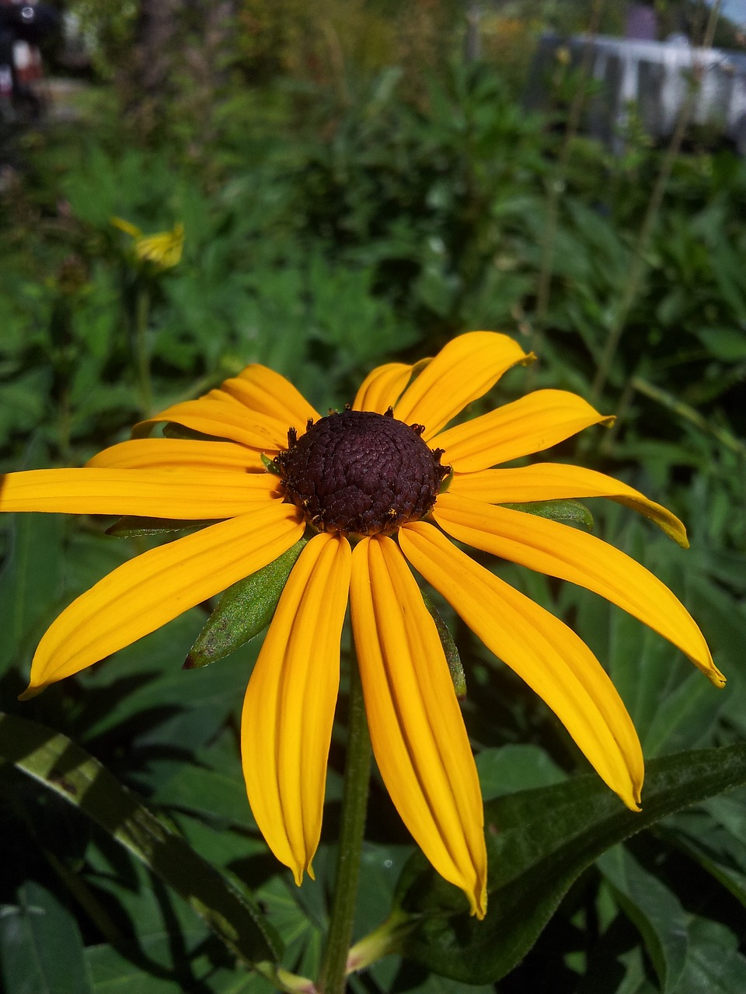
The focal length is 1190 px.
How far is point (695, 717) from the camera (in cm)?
14.6
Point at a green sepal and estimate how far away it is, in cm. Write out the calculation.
Position in the image: (242, 610)
Edges: (189, 669), (305, 539)
Apparent span = sqrt((305 - 189)**2 + (669 - 539)**2) = 174 px
Actual span ~ 1.6 cm
Depth = focal length * actual span / apparent span = 1190 * 1.6 / 174 = 10.9 cm
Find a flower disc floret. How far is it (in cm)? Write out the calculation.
Position in the image: (360, 472)
Edges: (279, 470), (444, 476)
Apparent span = sqrt((444 - 279)**2 + (476 - 470)**2) = 165 px
Actual span ~ 1.7 cm
Depth = focal length * actual span / apparent span = 1190 * 1.7 / 165 = 12.3 cm
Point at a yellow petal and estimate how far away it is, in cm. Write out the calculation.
Position in the image: (416, 719)
Edges: (365, 540), (472, 912)
Apparent span = sqrt((472 - 365)**2 + (912 - 540)**2) = 387 px
Actual span ~ 3.3 cm
Depth = focal length * actual span / apparent span = 1190 * 3.3 / 387 = 10.1 cm
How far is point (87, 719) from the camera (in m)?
0.149
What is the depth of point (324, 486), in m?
0.118
